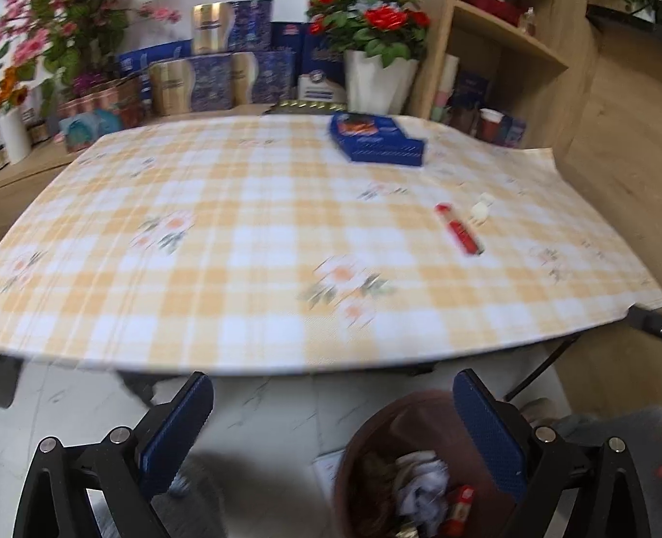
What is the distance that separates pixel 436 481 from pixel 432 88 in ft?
2.578

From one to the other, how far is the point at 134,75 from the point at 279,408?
3.047 feet

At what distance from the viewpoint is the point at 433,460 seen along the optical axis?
418 mm

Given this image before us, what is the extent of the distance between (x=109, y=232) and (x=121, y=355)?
159 millimetres

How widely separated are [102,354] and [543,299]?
0.394 metres

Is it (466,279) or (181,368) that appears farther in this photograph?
(466,279)

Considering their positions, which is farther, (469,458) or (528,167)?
(528,167)

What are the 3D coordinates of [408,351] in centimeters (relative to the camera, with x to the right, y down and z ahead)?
(5.4, 5.6, 19.5)

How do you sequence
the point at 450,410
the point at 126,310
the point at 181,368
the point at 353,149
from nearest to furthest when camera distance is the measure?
the point at 181,368 < the point at 126,310 < the point at 450,410 < the point at 353,149

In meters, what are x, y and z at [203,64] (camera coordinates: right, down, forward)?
(-0.332, -0.544, 0.597)

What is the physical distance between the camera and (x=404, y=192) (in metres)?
0.363

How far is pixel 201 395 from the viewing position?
92mm

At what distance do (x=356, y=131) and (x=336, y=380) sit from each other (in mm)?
551

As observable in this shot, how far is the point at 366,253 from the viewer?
0.869ft

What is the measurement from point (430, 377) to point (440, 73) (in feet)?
2.538

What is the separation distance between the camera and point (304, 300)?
21.7 cm

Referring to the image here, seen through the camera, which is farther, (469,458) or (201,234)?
(469,458)

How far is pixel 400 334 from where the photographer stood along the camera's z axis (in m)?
0.205

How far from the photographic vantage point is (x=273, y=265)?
0.239 metres

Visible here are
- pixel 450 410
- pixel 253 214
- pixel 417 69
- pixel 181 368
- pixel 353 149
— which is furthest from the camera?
pixel 417 69

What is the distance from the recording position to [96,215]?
10.54 inches

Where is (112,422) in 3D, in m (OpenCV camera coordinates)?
(-0.525, 0.357, 0.499)

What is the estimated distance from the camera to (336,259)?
25.5cm
